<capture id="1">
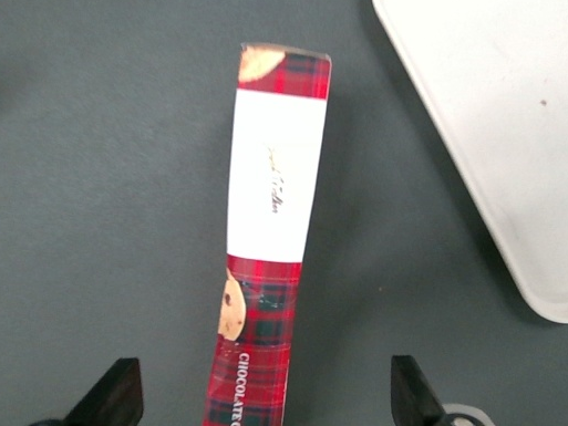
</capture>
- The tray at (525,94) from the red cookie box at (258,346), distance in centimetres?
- 22 cm
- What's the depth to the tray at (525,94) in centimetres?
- 26 cm
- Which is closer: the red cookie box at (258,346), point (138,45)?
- the red cookie box at (258,346)
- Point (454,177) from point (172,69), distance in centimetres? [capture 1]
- 19 cm
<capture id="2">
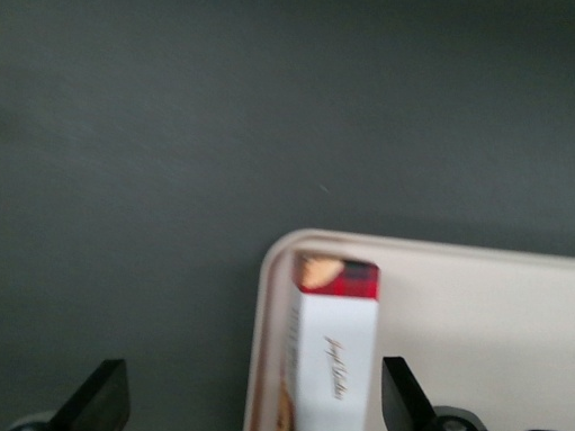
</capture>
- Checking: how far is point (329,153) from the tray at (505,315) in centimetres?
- 16 cm
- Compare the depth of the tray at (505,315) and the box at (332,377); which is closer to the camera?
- the box
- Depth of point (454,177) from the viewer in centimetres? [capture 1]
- 27 cm
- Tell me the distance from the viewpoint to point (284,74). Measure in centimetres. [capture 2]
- 30 cm
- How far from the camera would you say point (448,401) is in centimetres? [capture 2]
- 29 cm
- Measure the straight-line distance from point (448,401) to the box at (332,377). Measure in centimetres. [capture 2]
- 11 cm
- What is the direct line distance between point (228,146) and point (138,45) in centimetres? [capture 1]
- 8 cm
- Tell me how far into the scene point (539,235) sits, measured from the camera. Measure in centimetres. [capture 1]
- 27 cm
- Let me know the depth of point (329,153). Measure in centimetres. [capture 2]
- 30 cm
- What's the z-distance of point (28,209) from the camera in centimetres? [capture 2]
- 29 cm
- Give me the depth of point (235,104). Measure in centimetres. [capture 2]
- 30 cm
